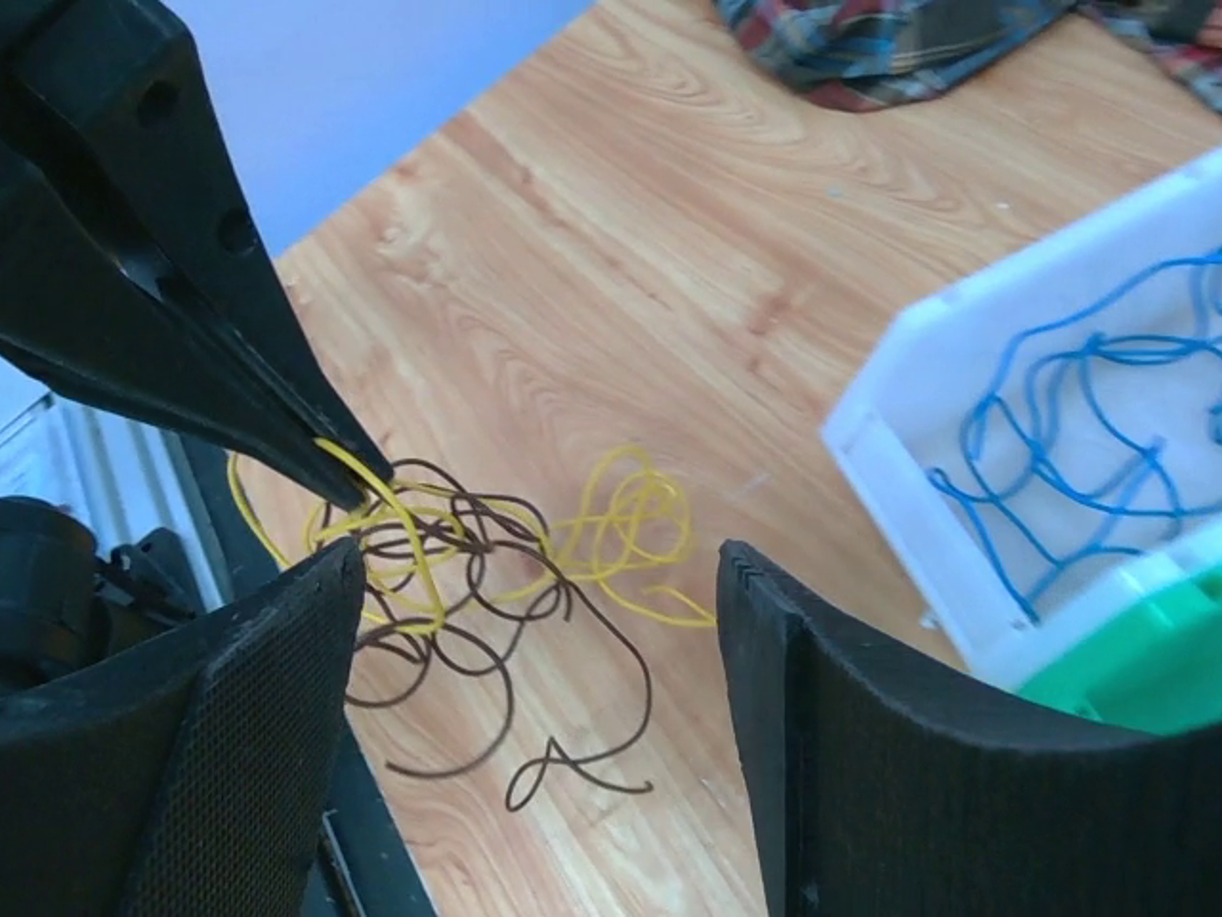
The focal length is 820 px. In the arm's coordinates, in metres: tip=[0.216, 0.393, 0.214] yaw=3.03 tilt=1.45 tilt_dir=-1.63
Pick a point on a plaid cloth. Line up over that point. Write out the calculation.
Plaid cloth: at (871, 56)
Spot straight below the gripper: (750, 781)
Offset right in the picture ~ 0.112 m
Offset up in the picture ~ 0.357 m
Picture right, in the arm's axes = (cos(yaw), sin(yaw)) = (cos(3.03), sin(3.03)) = (-0.994, 0.111)
Picture up, in the arm's axes = (-sin(yaw), cos(yaw)) = (-0.111, -0.994)
Move = offset right * picture right + offset up * picture up = 0.112 * (-0.994, 0.111) + 0.357 * (-0.111, -0.994) = (-0.151, -0.342) m
Target = tip + move = (0.216, 0.393) + (-0.151, -0.342) = (0.065, 0.051) m
Distance to move = sqrt((-0.151)**2 + (-0.342)**2) = 0.374 m
Lined up to begin with (within 0.02 m)? 0.374 >= 0.02, so no
